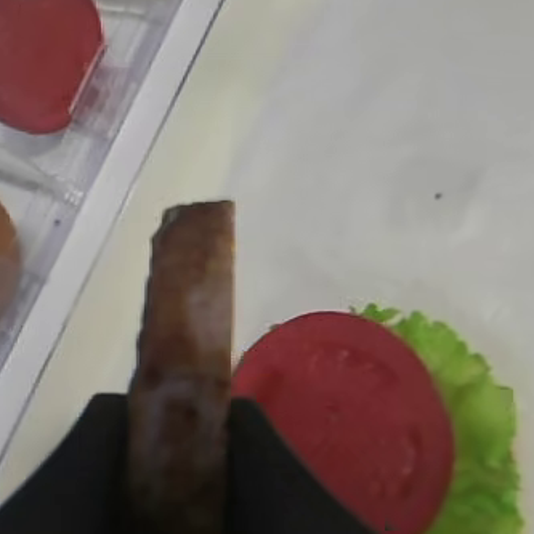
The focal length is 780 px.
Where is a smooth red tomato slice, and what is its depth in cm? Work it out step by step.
Position in the image: (348, 395)
Endpoints: (277, 326), (445, 497)
Size in the image = sqrt((445 - 277)^2 + (497 - 326)^2) = 240 px
True size ≈ 7.8 cm
Distance = focal length * true size / size in the image = 780 * 7.8 / 240 = 25.4 cm
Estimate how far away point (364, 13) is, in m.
0.35
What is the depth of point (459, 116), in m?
0.31
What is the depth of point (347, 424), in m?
0.26
